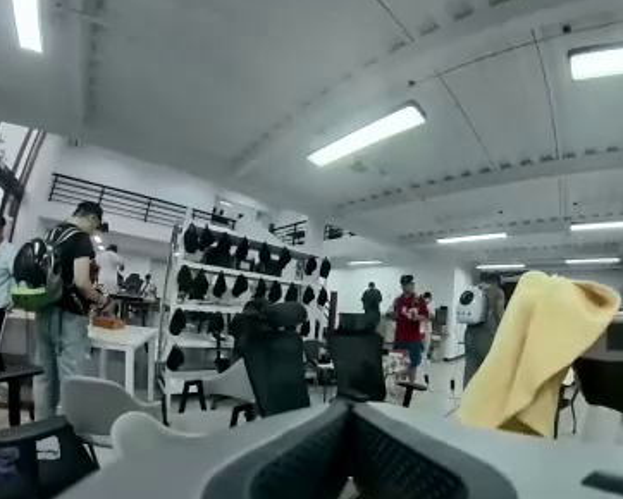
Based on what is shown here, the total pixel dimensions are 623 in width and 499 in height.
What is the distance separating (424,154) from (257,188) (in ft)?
8.00

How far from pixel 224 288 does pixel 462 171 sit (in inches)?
123.29

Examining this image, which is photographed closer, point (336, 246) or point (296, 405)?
point (296, 405)

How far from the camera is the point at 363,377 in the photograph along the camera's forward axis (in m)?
1.75

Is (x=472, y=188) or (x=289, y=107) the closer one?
(x=289, y=107)

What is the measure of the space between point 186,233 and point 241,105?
4.380ft

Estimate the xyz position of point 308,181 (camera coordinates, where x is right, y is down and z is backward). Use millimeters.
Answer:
(-48, -1006, -3828)

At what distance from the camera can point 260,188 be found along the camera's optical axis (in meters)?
4.00

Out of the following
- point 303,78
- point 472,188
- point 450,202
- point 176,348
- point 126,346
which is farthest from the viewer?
point 450,202

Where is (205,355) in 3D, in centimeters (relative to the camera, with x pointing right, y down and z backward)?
(-118.8, 113.3, -265.4)

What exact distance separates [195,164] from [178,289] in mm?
1849

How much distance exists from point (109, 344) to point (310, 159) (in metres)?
2.30

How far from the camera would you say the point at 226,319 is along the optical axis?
2.76 metres

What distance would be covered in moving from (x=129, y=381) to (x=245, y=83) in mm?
2530

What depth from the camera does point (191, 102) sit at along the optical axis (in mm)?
2336

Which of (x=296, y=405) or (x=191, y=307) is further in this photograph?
(x=191, y=307)

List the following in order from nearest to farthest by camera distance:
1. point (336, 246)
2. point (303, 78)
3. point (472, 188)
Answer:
point (303, 78), point (472, 188), point (336, 246)

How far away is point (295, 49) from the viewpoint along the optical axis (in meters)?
1.70

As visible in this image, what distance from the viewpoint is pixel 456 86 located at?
5.690 ft

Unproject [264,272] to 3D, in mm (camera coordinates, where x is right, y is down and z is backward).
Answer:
(-577, 276, -3147)

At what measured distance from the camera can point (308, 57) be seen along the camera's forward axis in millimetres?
1764

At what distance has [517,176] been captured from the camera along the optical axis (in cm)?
246.2

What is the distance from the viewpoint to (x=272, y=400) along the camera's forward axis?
3.519 feet
